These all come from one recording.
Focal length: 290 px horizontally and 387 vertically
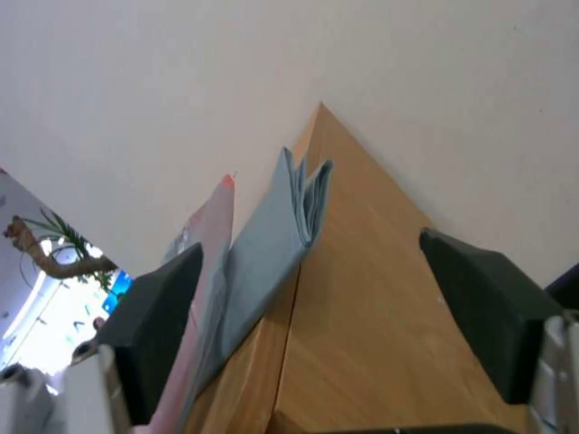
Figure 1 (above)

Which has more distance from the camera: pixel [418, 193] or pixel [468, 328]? Pixel [418, 193]
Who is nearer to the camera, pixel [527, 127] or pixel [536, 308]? Pixel [536, 308]
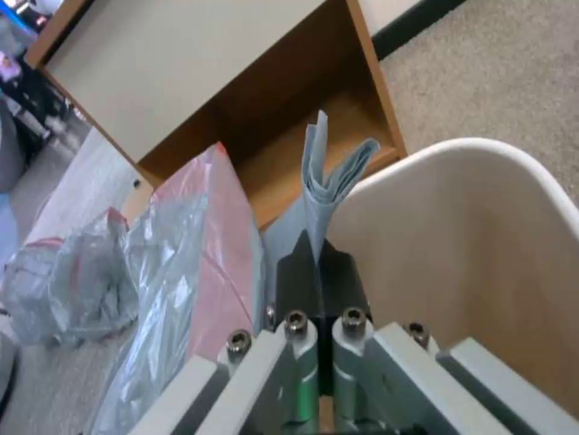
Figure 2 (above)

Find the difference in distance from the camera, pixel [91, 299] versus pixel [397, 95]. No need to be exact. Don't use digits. Six inches
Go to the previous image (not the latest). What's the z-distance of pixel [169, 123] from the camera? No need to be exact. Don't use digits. Eighteen inches
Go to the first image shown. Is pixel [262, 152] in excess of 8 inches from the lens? Yep
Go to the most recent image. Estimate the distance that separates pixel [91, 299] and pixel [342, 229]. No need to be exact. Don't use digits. Thirty-three inches
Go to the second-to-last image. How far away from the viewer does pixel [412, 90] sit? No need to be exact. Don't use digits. Fifteen inches
